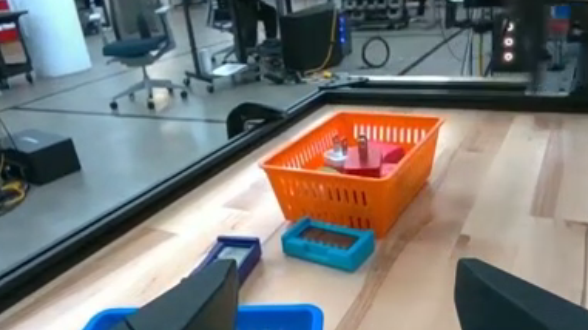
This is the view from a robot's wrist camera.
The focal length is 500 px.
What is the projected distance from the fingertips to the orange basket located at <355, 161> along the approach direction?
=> 0.316 metres
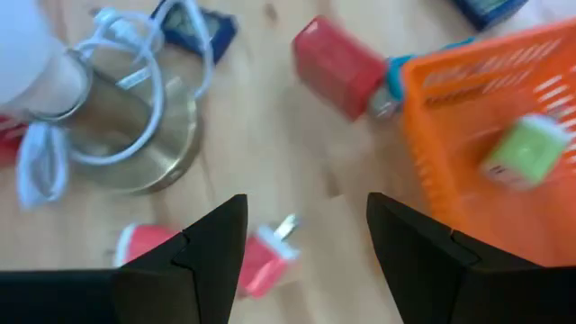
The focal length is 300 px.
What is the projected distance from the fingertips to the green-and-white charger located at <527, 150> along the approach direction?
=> 0.063 metres
